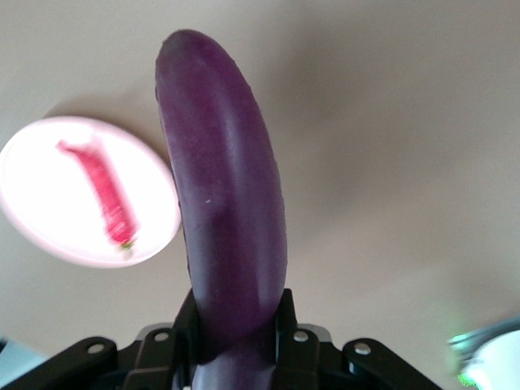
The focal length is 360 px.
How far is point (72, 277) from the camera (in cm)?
50.4
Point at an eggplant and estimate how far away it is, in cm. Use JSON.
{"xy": [227, 217], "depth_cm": 11.7}
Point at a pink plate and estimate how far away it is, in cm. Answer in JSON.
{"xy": [39, 198], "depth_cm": 41.7}
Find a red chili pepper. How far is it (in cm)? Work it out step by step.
Position in the image: (103, 191)
Edges: (77, 145), (132, 241)
Apparent size = √((132 − 77)² + (241 − 145)²) = 111 px
Real size ≈ 13.5 cm
Depth = focal length × real size ÷ apparent size = 360 × 13.5 ÷ 111 = 43.8 cm
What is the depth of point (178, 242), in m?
0.460
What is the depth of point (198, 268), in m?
0.128
